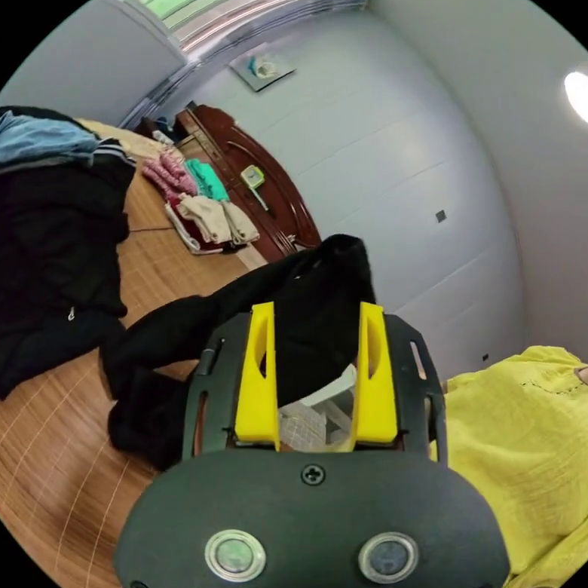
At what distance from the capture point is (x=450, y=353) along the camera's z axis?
271.1 cm

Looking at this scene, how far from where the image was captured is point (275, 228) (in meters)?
2.176

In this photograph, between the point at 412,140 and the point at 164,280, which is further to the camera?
the point at 412,140

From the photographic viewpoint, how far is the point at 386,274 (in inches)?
97.81

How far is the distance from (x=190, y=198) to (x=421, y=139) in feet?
8.793

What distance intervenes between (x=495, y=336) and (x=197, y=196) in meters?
4.555

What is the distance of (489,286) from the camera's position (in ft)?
7.697

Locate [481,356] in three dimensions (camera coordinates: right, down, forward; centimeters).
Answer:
(325.0, 103.7, 268.5)

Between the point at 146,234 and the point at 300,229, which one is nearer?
the point at 146,234

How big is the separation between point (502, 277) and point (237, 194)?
3.837 metres

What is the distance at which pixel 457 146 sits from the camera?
1.864 meters

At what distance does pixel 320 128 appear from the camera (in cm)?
209.5

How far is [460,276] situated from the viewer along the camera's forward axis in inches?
93.52

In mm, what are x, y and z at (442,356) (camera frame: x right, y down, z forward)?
(2333, 966, 2732)

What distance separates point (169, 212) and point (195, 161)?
2.167 feet

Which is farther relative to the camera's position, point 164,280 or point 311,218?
point 311,218

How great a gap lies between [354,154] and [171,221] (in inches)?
82.81

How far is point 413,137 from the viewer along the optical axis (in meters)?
1.958

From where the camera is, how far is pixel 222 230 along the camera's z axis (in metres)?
1.363

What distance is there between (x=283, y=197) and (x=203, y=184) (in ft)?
3.228

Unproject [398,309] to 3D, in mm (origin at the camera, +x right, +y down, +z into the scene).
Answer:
(1364, 190, 2572)
